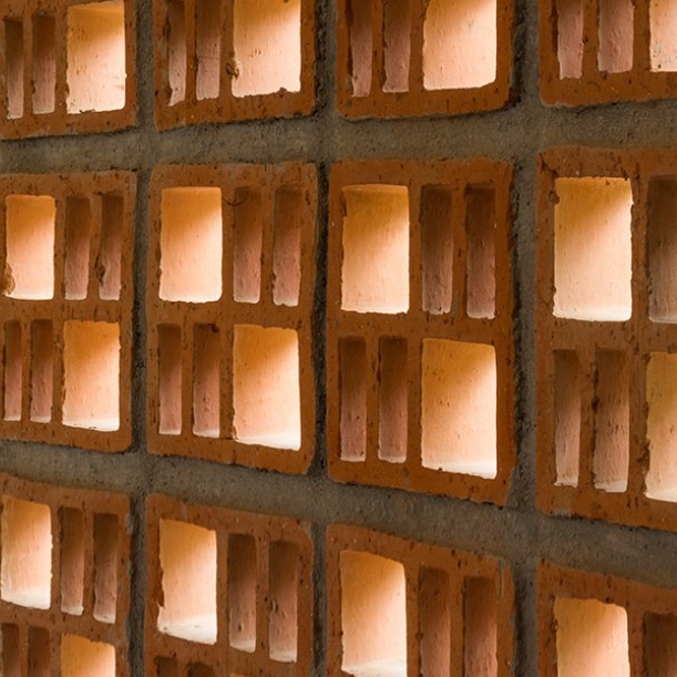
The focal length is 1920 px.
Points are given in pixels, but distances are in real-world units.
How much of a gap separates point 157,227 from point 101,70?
5.5 inches

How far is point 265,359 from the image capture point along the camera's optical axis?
1.13 m

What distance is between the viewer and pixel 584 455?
932 millimetres

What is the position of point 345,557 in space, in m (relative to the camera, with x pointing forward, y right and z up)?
(1.05, 0.00, -0.12)

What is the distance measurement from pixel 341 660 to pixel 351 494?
92 millimetres

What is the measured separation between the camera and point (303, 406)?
1065 mm

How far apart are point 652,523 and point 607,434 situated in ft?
0.18

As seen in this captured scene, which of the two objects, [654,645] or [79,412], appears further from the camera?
[79,412]

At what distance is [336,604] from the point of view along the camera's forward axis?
105 cm

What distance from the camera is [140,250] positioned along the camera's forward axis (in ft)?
3.81

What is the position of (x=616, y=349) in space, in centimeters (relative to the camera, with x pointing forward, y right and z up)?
(92, 13, -1)

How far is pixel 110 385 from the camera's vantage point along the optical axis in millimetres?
1238

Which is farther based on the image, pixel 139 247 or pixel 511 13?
pixel 139 247

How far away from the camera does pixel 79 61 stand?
122 cm

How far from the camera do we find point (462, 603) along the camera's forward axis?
984 mm

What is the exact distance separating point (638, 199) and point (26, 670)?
54cm

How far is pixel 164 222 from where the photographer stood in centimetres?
115

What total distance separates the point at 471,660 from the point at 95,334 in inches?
14.3

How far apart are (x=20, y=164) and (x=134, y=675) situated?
0.34 meters

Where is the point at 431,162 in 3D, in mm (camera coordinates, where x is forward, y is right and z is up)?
(1005, 48, 92)

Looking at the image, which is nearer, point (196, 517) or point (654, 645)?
point (654, 645)
